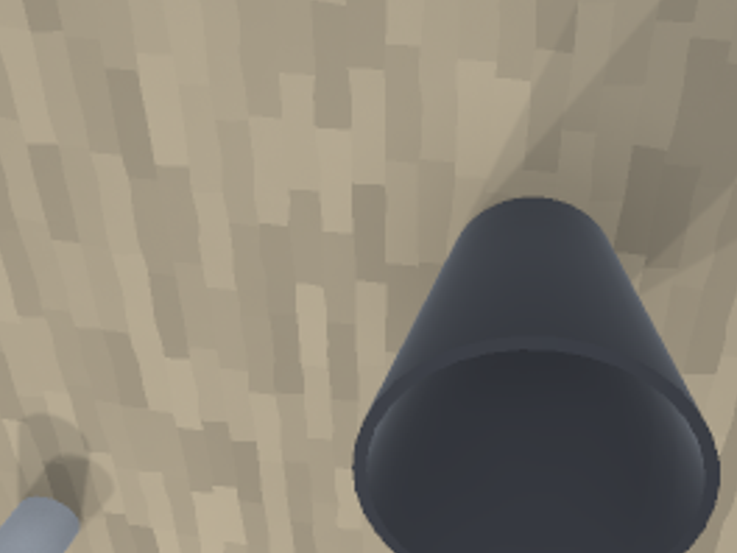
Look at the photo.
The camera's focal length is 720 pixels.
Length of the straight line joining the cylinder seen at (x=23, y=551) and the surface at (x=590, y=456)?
~23.4 cm

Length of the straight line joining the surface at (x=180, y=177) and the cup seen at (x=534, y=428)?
~13.4 cm

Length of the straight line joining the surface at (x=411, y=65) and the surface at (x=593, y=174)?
~6.1 cm

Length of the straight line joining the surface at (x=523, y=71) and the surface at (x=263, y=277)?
~10.8 cm

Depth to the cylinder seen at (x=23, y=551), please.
Depth: 30.0 cm.

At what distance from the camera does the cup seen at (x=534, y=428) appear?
Maybe 20.3 cm.

